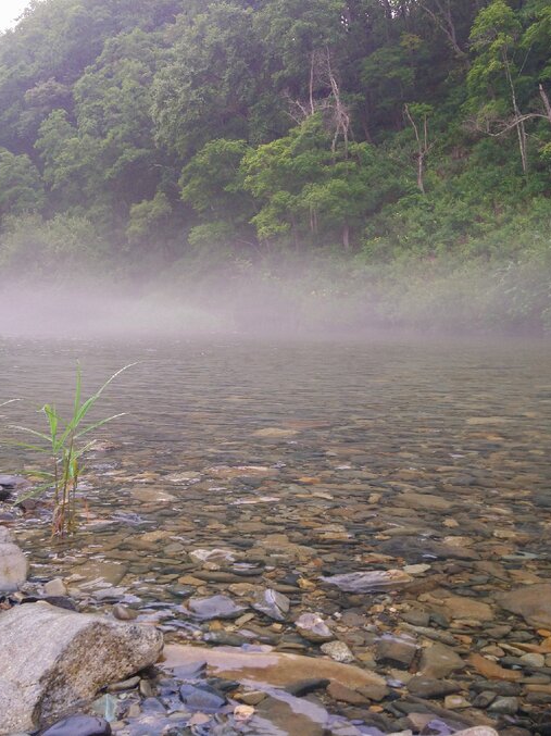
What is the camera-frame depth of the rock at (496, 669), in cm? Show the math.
Edge pixels: (467, 658), (516, 681)
Physical span parallel to the image plane ~ 18.0 cm
Apparent span = sqrt((516 - 467)**2 + (681 - 658)**2) = 54 px
Focal length ~ 680 px
Distance = focal length * physical span / apparent span = 680 * 18.0 / 54 = 226.7 cm
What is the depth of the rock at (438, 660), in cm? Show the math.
Edge pixels: (418, 663), (464, 663)
Physical span parallel to the image plane ~ 15.8 cm
Apparent span = 464 - 418 = 46 px
Distance = focal length * physical span / apparent span = 680 * 15.8 / 46 = 233.6 cm
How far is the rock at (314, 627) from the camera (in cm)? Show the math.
Edge pixels: (296, 630), (332, 630)
Physical span parallel to the image plane ~ 13.8 cm
Apparent span = 332 - 296 = 36 px
Distance = focal length * physical span / apparent span = 680 * 13.8 / 36 = 260.7 cm
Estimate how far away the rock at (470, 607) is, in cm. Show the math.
Edge pixels: (438, 605), (494, 612)
Physical span parallel to the image plane ~ 22.0 cm
Apparent span = sqrt((494 - 438)**2 + (612 - 605)**2) = 56 px
Distance = focal length * physical span / apparent span = 680 * 22.0 / 56 = 267.1 cm
